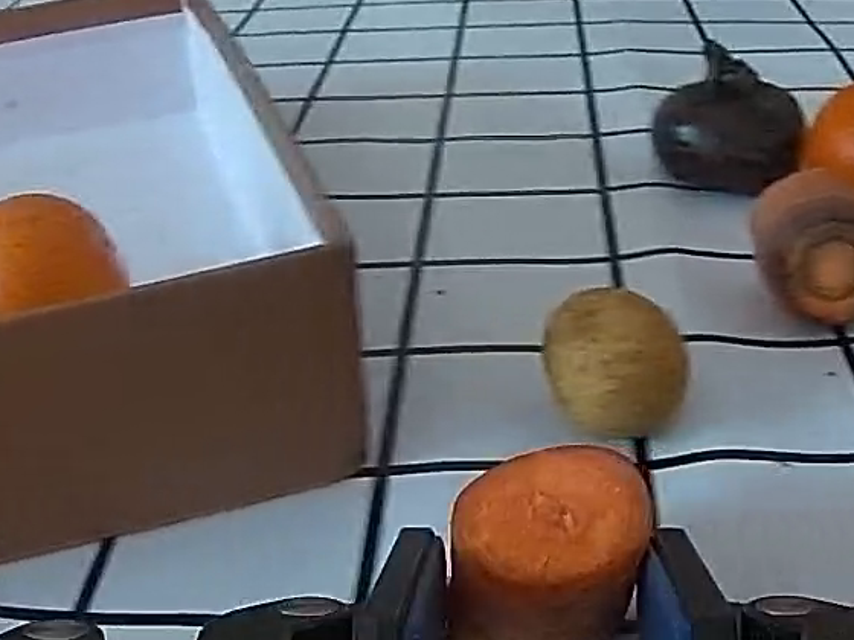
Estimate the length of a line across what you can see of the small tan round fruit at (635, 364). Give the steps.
Actual size: about 2.7 cm
Opposite edges: (542, 364), (690, 364)
Size in the image = 690 - 542 = 148 px
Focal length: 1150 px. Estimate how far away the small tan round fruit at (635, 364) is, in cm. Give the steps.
Depth = focal length * actual size / size in the image = 1150 * 2.7 / 148 = 21.0 cm
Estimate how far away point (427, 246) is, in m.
0.28
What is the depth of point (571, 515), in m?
0.15
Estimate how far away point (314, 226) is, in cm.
19.6
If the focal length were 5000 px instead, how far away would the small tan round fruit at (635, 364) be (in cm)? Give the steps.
Depth = focal length * actual size / size in the image = 5000 * 2.7 / 148 = 91.2 cm
